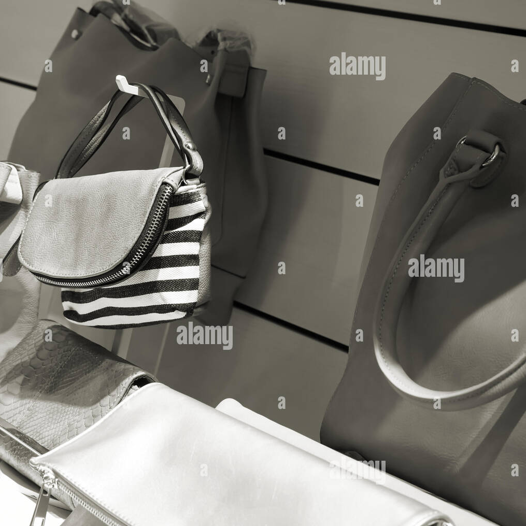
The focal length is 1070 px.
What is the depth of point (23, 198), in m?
1.101
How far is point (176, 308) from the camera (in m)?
0.979
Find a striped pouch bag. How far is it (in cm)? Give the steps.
Pixel: (123, 232)
Endpoints: (90, 323), (168, 99)
Apparent span = √((168 − 90)² + (323 − 99)²) = 237 px
True span ≈ 22.0 cm
Distance from the camera = focal length × true span ÷ apparent span = 1070 × 22.0 ÷ 237 = 99.3 cm
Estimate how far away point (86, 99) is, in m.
1.268
